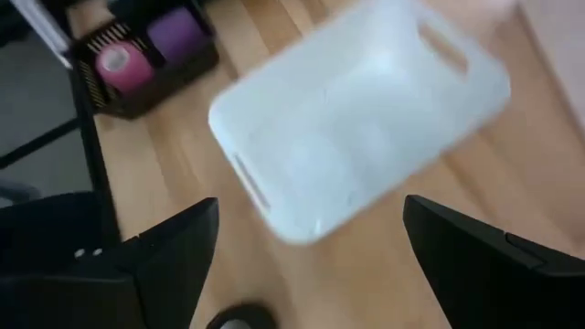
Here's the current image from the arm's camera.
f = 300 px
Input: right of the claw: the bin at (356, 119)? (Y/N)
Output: Y
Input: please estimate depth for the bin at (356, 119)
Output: Somewhere near 11.8 in.
